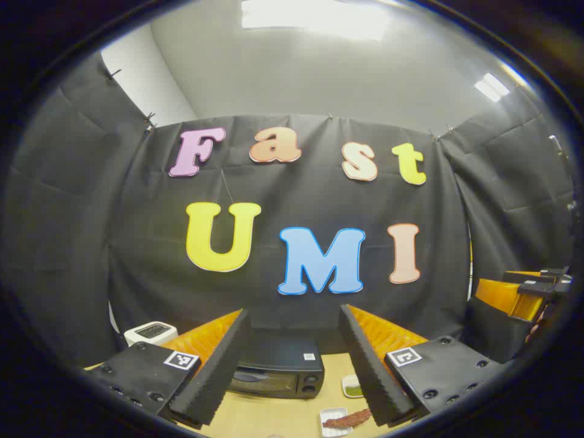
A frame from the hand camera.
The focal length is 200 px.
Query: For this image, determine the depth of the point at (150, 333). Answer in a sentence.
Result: The distance between the lens and the point at (150, 333) is 45.6 centimeters.
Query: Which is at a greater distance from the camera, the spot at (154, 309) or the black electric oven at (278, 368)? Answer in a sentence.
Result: Between the spot at (154, 309) and the black electric oven at (278, 368), the more distant from the lens is the spot at (154, 309).
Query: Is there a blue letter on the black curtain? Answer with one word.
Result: Yes
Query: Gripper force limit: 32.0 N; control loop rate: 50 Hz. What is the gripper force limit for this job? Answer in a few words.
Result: 32.0 N
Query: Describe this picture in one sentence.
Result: A two-fingered gripper points toward a table with a black oven and small dishes on it, in front of a black curtain hung with colorful letters.
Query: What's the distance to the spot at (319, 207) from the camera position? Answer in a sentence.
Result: In this image, the depth of the spot at (319, 207) is roughly 84.3 centimeters.
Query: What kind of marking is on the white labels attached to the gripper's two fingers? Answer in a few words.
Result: Black-and-white square marker patterns
